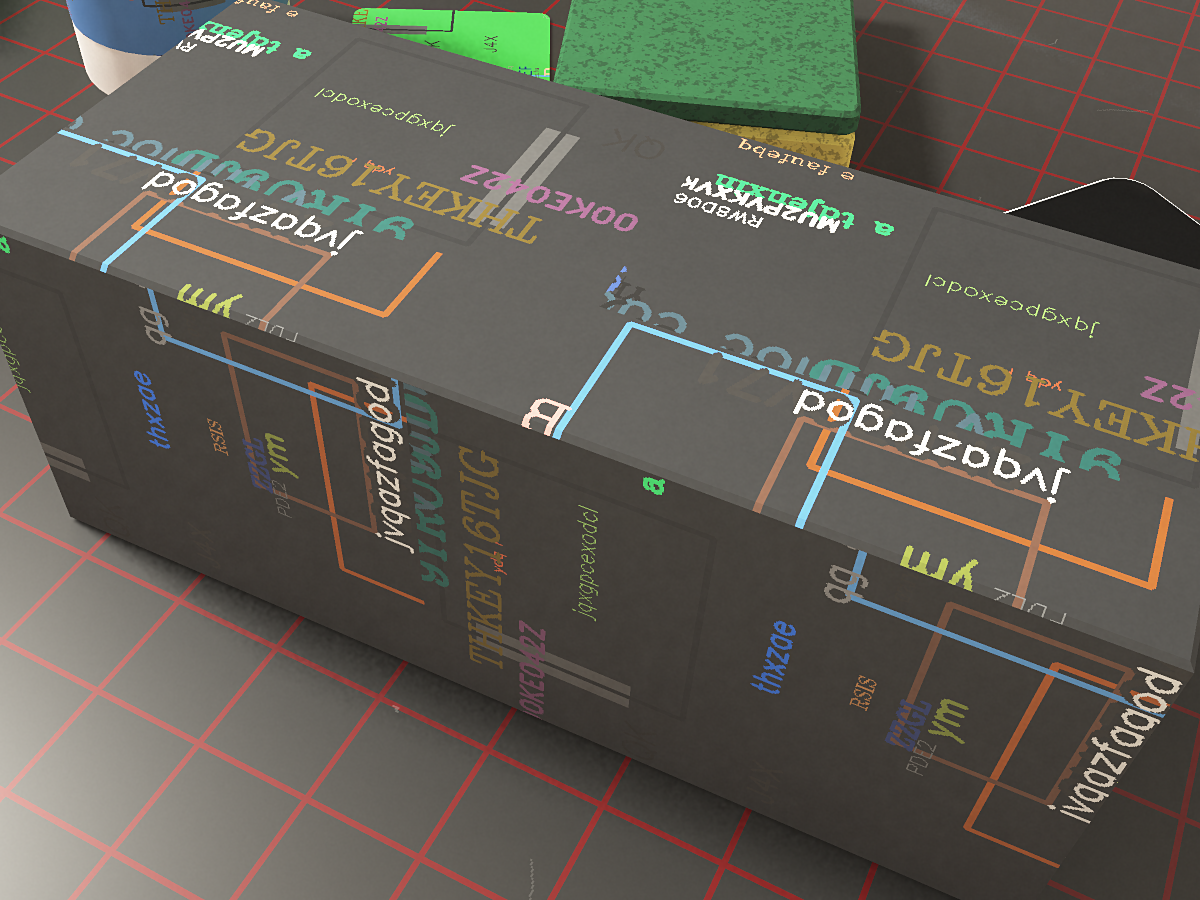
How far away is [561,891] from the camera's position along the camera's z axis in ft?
0.62

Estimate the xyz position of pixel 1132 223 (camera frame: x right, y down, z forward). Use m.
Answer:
(0.121, -0.052, 0.293)

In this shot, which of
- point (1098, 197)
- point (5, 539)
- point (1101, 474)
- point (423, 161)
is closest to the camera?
point (1101, 474)

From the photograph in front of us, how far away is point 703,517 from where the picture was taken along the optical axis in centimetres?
15.7

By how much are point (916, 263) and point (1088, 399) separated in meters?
0.03

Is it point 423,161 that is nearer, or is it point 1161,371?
point 1161,371

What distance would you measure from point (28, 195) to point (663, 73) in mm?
144

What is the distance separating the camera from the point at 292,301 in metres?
0.17

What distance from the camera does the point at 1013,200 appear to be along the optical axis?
311 millimetres

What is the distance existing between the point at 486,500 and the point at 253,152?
6.7 centimetres

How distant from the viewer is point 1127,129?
335mm

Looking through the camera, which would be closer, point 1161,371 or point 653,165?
point 1161,371

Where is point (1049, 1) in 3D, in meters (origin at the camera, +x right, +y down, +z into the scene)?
(0.132, -0.132, 0.379)

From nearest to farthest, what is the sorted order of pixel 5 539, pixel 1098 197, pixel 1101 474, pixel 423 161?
1. pixel 1101 474
2. pixel 423 161
3. pixel 5 539
4. pixel 1098 197

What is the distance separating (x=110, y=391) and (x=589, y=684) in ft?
0.28

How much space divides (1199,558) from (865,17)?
0.26 meters

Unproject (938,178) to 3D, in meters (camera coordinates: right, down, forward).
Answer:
(0.083, -0.067, 0.316)

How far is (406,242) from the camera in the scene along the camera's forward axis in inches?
7.16

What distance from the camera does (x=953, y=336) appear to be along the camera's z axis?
173 mm

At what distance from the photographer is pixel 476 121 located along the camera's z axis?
0.666 ft

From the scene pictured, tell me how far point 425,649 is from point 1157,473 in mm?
113

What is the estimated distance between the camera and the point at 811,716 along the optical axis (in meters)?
0.17
